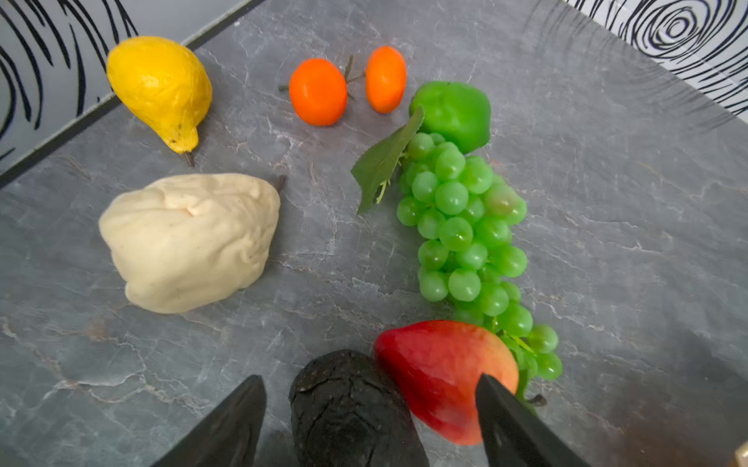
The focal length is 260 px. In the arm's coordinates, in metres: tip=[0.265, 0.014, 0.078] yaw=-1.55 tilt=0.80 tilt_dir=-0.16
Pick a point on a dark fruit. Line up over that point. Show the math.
Dark fruit: pixel (348, 404)
Going straight down, the gripper lands at: (357, 375)
Error right in the picture ≈ -0.005 m
Error up in the picture ≈ -0.010 m
Picture right, in the arm's axes = (cos(yaw), sin(yaw)) = (cos(-1.55), sin(-1.55)) = (0.021, -1.000)
Picture up, in the arm's axes = (-sin(yaw), cos(yaw)) = (1.000, 0.021)
Move = error right · picture right + error up · picture up = -0.005 · (0.021, -1.000) + (-0.010) · (1.000, 0.021) = (-0.010, 0.005) m
Goal = tip + move = (0.265, 0.014) + (-0.010, 0.005) = (0.255, 0.019) m
Distance to move = √((-0.010)² + 0.005²) = 0.011 m
Lined up before the move (within 0.02 m)? 0.011 < 0.02, so yes
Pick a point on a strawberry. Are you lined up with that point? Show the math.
Strawberry: pixel (437, 372)
Going straight down, the gripper lands at: (357, 375)
Error right in the picture ≈ 0.039 m
Error up in the picture ≈ 0.000 m
Picture right, in the arm's axes = (cos(yaw), sin(yaw)) = (cos(-1.55), sin(-1.55)) = (0.021, -1.000)
Picture up, in the arm's axes = (-sin(yaw), cos(yaw)) = (1.000, 0.021)
Move = error right · picture right + error up · picture up = 0.039 · (0.021, -1.000) + 0.000 · (1.000, 0.021) = (0.001, -0.039) m
Goal = tip + move = (0.265, 0.014) + (0.001, -0.039) = (0.266, -0.025) m
Distance to move = √(0.001² + (-0.039)²) = 0.039 m
Lined up (within 0.02 m)? 0.039 ≥ 0.02, so no
